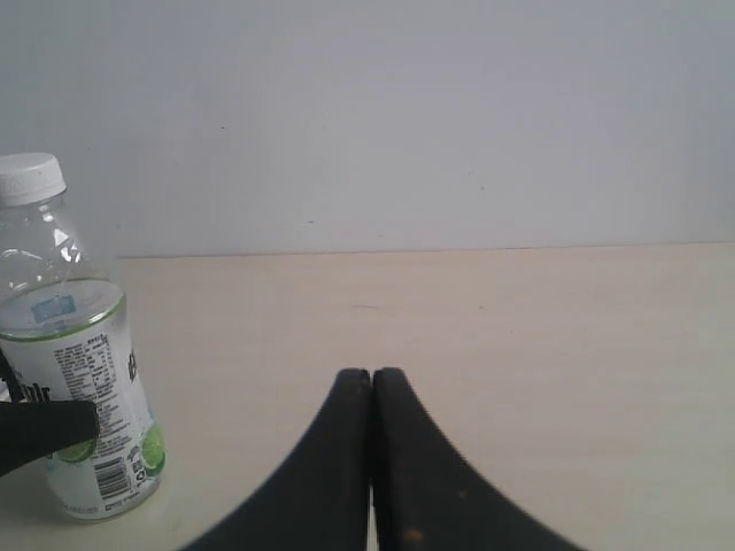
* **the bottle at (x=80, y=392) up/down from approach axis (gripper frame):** down by 4.5in
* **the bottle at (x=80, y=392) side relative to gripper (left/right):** left
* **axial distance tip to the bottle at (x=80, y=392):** 7.1in
